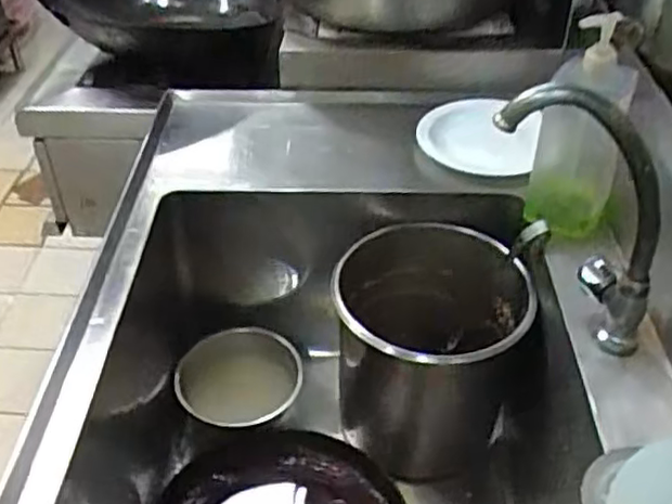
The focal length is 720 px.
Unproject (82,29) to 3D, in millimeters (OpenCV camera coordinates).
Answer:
(-409, -359, 1158)

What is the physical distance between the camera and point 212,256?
1.025 m

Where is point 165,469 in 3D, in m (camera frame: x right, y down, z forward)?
(-0.230, 0.294, 0.955)

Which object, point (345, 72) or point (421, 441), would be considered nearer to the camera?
point (421, 441)

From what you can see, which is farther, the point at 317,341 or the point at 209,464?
the point at 317,341

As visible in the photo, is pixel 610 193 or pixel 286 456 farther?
pixel 286 456

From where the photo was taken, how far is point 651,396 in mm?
685

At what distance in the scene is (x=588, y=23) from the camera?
0.731 meters

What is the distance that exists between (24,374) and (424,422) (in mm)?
1413

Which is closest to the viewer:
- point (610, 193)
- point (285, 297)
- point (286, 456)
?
point (610, 193)

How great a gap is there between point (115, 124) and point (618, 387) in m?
0.870

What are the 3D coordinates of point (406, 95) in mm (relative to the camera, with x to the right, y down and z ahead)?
(110, -242, 1130)

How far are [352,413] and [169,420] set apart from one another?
0.835 feet

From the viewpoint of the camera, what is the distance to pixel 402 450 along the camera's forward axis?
967 millimetres

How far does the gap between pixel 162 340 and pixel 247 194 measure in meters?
0.251

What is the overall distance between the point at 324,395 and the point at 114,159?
0.547 m

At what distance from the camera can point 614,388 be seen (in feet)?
2.327

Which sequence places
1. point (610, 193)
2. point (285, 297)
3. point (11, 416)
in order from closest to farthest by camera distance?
1. point (610, 193)
2. point (285, 297)
3. point (11, 416)

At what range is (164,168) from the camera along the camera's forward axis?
95.2 cm

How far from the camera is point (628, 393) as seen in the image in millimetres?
700

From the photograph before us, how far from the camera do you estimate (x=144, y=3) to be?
1.426 meters

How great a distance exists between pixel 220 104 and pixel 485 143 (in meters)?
0.413

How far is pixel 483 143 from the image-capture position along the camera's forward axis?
105.0 centimetres
